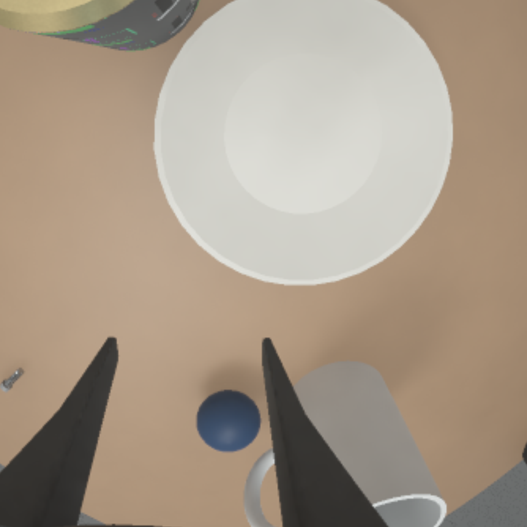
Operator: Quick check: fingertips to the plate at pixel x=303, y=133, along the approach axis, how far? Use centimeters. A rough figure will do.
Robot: 8cm
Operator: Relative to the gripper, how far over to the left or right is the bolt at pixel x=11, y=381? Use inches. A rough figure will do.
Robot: 5in to the left
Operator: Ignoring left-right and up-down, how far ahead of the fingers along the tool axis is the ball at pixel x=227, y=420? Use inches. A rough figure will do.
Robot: 2in
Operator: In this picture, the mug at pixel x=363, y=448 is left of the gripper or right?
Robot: right
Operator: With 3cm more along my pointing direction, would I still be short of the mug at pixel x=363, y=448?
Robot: nope
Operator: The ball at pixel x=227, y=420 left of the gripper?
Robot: nope
